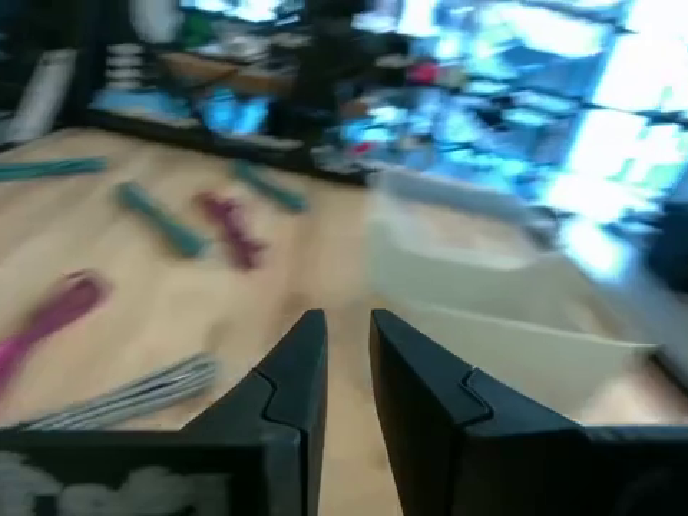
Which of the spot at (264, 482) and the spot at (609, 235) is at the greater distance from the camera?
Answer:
The spot at (609, 235)
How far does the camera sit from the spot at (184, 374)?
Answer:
Approximately 29 centimetres
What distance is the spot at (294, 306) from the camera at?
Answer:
Approximately 40 centimetres
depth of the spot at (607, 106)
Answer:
Approximately 442 centimetres
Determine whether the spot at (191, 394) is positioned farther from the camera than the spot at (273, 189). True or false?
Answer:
False
